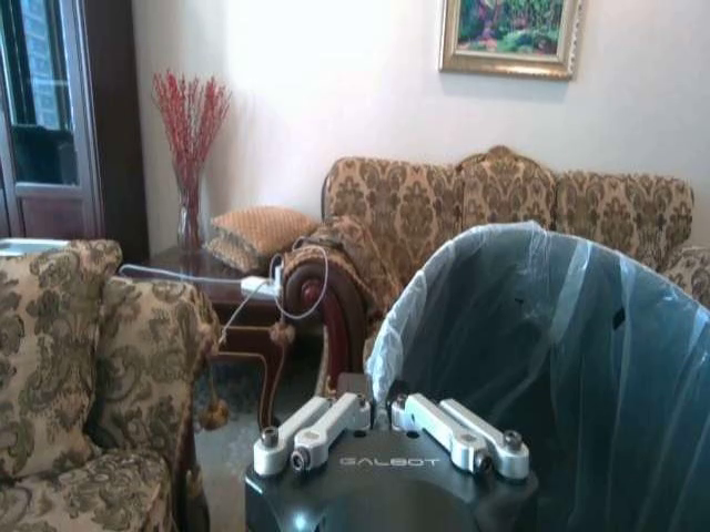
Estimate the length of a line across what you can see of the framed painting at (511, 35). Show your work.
True span ≈ 79.2 cm
Edge pixels: (443, 31), (576, 40)
Span in the image = sqrt((576 - 443)^2 + (40 - 31)^2) = 133 px
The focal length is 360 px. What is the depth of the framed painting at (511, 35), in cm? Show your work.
Depth = focal length * true span / span in the image = 360 * 79.2 / 133 = 214.4 cm
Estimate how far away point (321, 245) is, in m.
1.55
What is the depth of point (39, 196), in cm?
185.5
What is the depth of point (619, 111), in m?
2.22
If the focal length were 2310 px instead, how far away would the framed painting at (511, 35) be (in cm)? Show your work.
Depth = focal length * true span / span in the image = 2310 * 79.2 / 133 = 1375.6 cm
